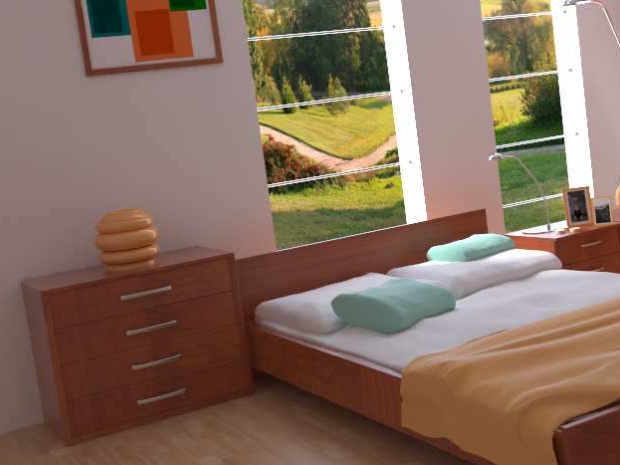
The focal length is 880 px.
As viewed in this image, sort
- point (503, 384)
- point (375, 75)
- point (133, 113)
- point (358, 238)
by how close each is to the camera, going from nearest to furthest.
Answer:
point (503, 384), point (133, 113), point (358, 238), point (375, 75)

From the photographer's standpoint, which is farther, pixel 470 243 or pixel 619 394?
pixel 470 243

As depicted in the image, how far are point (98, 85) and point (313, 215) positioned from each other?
3.08 metres

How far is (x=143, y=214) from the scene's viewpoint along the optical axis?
3.63 meters

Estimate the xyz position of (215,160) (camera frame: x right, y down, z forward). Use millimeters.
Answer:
(-440, -333, 4084)

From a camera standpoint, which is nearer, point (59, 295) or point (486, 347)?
point (486, 347)

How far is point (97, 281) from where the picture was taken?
3428mm

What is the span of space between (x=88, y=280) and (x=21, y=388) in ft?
2.12

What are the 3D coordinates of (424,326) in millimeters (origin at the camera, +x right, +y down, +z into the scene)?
(418, 342, 3250)

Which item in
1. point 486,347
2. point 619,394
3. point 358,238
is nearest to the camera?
point 619,394

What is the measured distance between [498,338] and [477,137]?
210 cm

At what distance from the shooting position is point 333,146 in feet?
22.0

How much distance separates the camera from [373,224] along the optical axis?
22.5ft

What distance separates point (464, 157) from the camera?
4.76 meters

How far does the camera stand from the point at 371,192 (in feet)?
22.4

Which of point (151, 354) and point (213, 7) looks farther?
point (213, 7)

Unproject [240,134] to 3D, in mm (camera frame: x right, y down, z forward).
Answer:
(-328, -459, 4138)

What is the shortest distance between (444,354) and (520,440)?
22.0 inches

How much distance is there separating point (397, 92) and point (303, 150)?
2043 mm

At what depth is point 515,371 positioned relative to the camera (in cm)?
258

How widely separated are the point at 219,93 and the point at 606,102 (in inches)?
96.8

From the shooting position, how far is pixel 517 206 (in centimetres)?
711

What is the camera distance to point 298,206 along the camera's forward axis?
6.63 m
